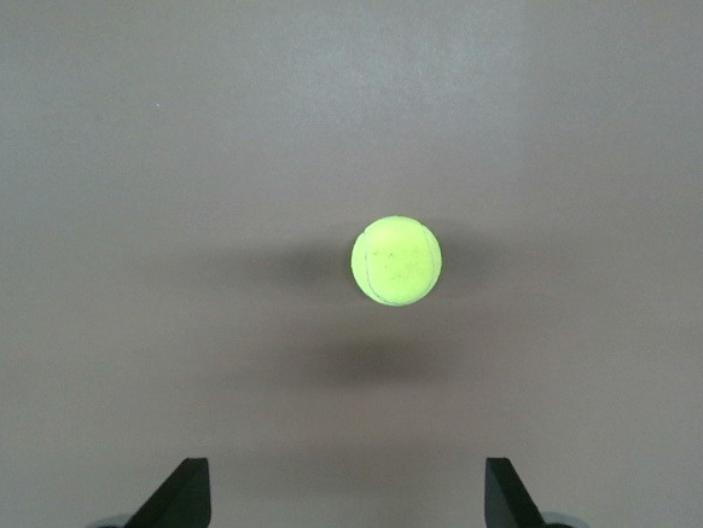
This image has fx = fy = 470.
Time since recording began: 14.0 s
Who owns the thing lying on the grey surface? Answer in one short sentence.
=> I can't tell who owns it from the photo.
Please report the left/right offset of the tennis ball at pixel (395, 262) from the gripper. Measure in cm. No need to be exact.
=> 2 cm to the right
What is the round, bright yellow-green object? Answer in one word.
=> Ball
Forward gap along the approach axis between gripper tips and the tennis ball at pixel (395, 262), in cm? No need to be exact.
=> 16 cm
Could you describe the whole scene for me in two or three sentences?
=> A bright yellow-green tennis ball sits alone on a plain greyish surface, with soft shadows around it. Two dark gripper fingers poke in from the bottom edge, one on the left and one on the right.
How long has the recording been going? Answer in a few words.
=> 14.0 seconds
